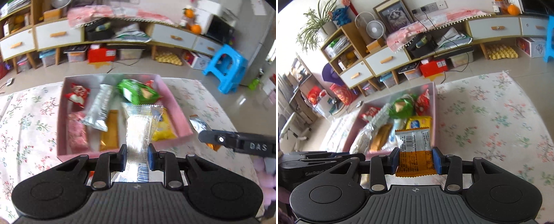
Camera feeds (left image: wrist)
> What's the distance to the silver stick packet at pixel [101, 107] from the camera position? No need to be exact.
Close to 9 in.
> Measure the straight-line distance from the pink box at pixel [179, 112] to the pink packet at pixel [77, 131]. No need to be exact.
roughly 8 in
> Tell me how far into the scene the green bag at pixel [138, 91] sits, measured from the camera. No need to be exact.
It's roughly 10 in from the lens.
> How far is it from the blue stool at pixel [226, 67] over to point [79, 123]? No need to be exact.
Close to 66 in.
